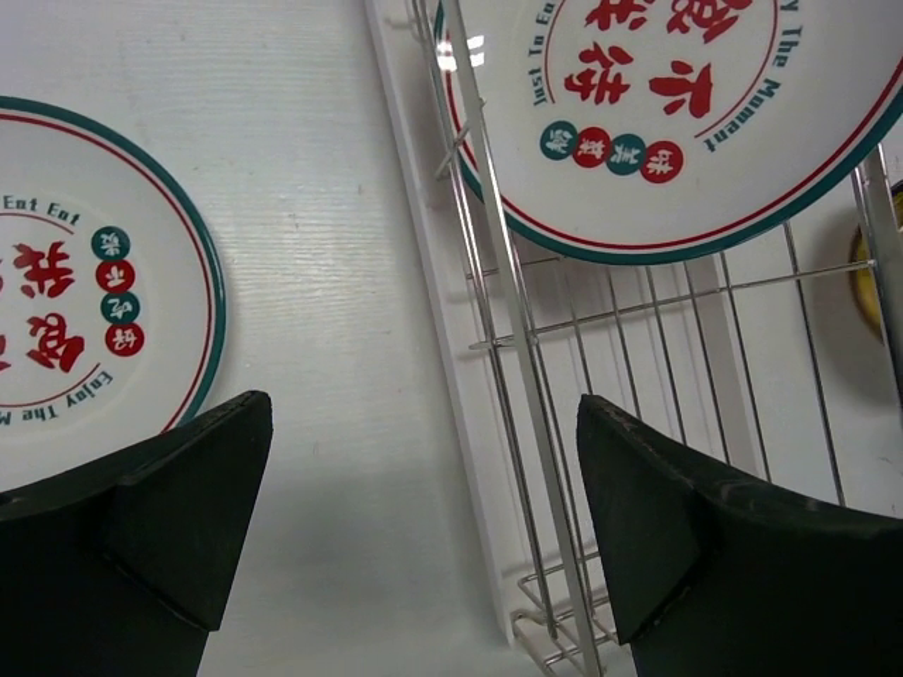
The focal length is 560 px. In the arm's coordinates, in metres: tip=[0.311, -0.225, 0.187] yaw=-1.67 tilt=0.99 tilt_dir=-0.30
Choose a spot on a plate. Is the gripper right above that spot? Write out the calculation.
Plate: at (663, 130)
Going straight down, the gripper lands at: (348, 395)
Error right in the picture ≈ 0.121 m
Error up in the picture ≈ 0.116 m
Picture right, in the arm's axes = (cos(yaw), sin(yaw)) = (cos(-1.67), sin(-1.67)) = (-0.099, -0.995)
Picture up, in the arm's axes = (-sin(yaw), cos(yaw)) = (0.995, -0.099)
Move = error right × picture right + error up × picture up = 0.121 × (-0.099, -0.995) + 0.116 × (0.995, -0.099) = (0.103, -0.132) m
Target = tip + move = (0.311, -0.225) + (0.103, -0.132) = (0.414, -0.357) m
Length of the move = √(0.103² + (-0.132)²) = 0.167 m
Lined up (within 0.02 m)? 0.167 ≥ 0.02, so no
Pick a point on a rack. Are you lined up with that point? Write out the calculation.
Rack: at (610, 339)
Going straight down, the gripper lands at: (348, 395)
Error right in the picture ≈ 0.164 m
Error up in the picture ≈ 0.034 m
Picture right, in the arm's axes = (cos(yaw), sin(yaw)) = (cos(-1.67), sin(-1.67)) = (-0.099, -0.995)
Picture up, in the arm's axes = (-sin(yaw), cos(yaw)) = (0.995, -0.099)
Move = error right × picture right + error up × picture up = 0.164 × (-0.099, -0.995) + 0.034 × (0.995, -0.099) = (0.018, -0.167) m
Target = tip + move = (0.311, -0.225) + (0.018, -0.167) = (0.329, -0.392) m
Length of the move = √(0.018² + (-0.167)²) = 0.168 m
Lined up (within 0.02 m)? 0.168 ≥ 0.02, so no
